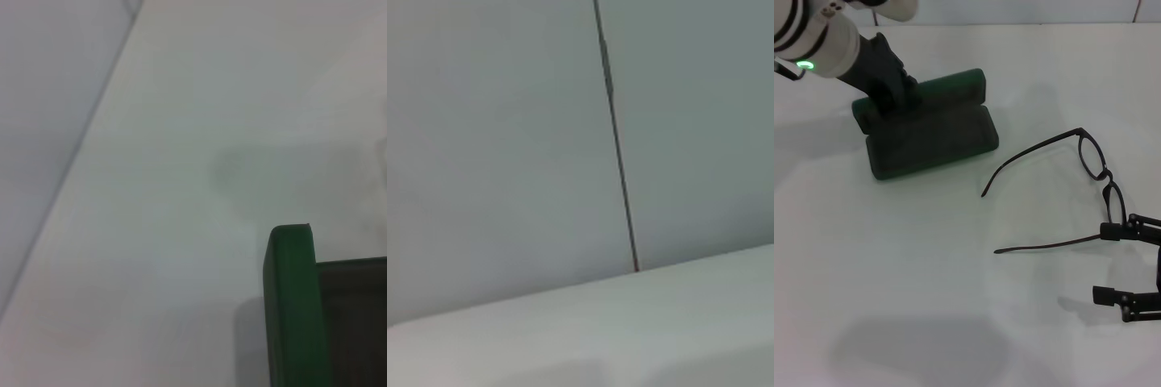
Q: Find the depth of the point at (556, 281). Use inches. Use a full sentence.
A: From the lens, the point at (556, 281) is about 32.9 inches away.
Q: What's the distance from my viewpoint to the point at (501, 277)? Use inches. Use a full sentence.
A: The z-distance from the camera to the point at (501, 277) is 32.7 inches.
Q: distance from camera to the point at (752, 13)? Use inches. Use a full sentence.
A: The estimated depth of the point at (752, 13) from the camera is 33.0 inches.
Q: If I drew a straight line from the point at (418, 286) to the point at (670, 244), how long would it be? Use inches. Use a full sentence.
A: Between the point at (418, 286) and the point at (670, 244), the distance is 8.5 inches.
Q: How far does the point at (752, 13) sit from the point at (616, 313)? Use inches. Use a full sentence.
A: Going straight from the point at (616, 313) to the point at (752, 13) covers 11.8 inches.
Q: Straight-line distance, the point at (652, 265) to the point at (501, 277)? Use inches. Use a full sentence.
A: The real-world distance between the point at (652, 265) and the point at (501, 277) is approximately 5.1 inches.
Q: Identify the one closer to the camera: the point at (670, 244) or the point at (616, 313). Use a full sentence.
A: In the depth comparison of the point at (670, 244) and the point at (616, 313), the closer one is the point at (616, 313).
